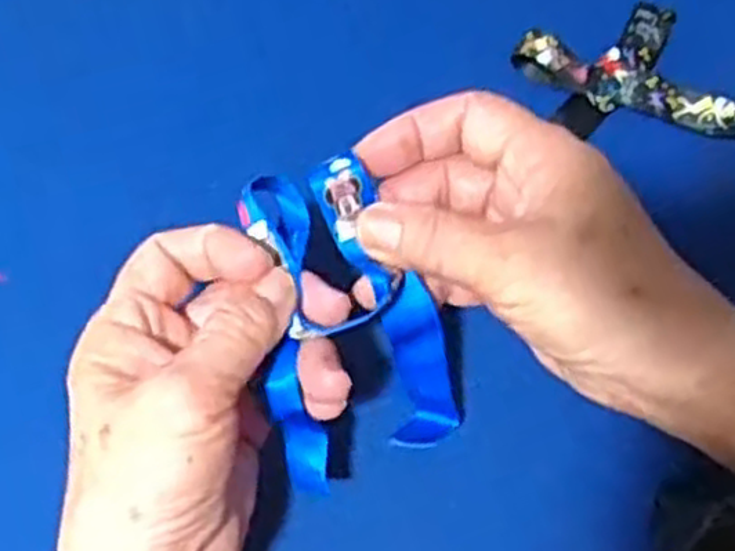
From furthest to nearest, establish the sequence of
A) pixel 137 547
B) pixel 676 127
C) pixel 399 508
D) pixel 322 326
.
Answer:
pixel 676 127 > pixel 399 508 > pixel 322 326 > pixel 137 547

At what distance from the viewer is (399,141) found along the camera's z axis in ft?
1.170

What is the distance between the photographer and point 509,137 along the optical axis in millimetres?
343

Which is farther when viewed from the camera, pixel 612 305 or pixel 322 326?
pixel 322 326

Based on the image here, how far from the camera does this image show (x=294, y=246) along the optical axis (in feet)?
1.160

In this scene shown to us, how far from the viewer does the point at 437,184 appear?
36.4 cm

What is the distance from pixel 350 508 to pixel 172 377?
0.114 m

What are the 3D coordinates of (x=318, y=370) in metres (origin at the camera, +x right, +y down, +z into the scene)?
(-0.017, 0.034, 0.336)

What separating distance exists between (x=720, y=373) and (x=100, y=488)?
20.2 cm

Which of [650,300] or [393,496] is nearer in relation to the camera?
[650,300]

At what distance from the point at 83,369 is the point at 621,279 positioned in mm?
182

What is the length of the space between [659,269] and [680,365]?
0.032 metres

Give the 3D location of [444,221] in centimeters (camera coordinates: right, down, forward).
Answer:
(2.7, -1.9, 33.5)

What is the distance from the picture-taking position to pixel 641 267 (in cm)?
30.7

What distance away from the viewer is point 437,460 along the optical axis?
39.2 cm

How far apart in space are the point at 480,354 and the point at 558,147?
10.7 cm

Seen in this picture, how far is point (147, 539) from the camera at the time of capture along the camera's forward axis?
11.75 inches

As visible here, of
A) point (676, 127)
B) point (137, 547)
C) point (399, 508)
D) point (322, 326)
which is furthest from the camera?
point (676, 127)

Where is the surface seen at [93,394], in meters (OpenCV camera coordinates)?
(-0.091, 0.039, 0.316)

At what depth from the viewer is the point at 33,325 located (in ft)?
1.528

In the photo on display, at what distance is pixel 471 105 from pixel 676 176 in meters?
0.162

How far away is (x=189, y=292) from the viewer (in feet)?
1.164
